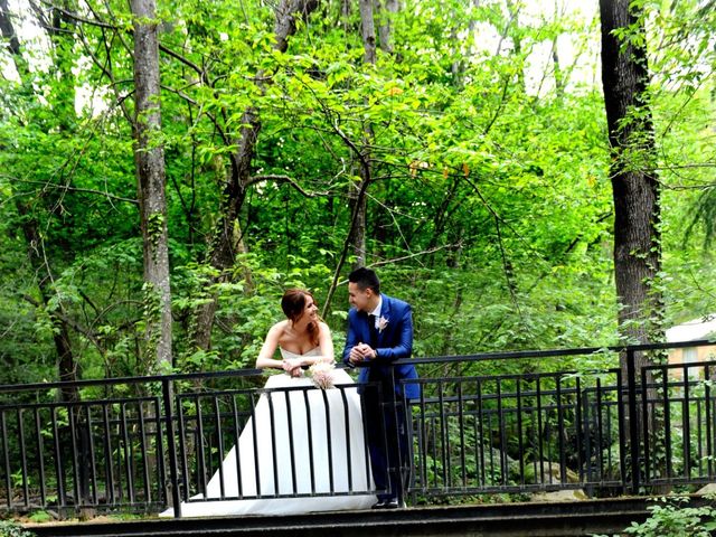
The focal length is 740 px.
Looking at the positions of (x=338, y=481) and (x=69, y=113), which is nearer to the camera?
(x=338, y=481)

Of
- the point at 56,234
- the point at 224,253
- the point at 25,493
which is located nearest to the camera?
the point at 25,493

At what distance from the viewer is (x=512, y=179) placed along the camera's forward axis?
1081 cm

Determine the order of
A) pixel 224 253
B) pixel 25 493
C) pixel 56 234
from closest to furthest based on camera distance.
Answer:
pixel 25 493, pixel 224 253, pixel 56 234

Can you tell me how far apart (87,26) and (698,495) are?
42.6 ft

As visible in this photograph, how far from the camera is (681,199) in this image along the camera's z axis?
15750 millimetres

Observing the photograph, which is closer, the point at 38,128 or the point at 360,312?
the point at 360,312

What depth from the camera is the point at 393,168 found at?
42.6ft

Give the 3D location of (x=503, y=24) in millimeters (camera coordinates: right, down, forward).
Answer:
(3349, -5608, 16922)

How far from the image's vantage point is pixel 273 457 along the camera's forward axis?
5844 mm

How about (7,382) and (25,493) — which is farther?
(7,382)

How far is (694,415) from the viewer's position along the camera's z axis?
36.0 feet

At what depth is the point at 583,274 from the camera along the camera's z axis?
16422 mm

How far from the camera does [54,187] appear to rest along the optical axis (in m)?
12.1

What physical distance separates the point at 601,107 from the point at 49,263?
12.8 m

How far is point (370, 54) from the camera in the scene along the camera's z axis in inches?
491

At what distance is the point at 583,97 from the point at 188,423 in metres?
11.9

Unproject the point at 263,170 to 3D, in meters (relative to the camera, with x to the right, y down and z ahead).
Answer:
(-1.82, -1.89, 14.21)

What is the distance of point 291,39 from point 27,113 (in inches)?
214

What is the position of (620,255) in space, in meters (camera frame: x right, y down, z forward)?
(3.14, -0.15, 8.82)

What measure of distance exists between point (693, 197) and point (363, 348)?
537 cm

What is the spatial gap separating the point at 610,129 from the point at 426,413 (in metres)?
4.49

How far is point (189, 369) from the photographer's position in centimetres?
1045
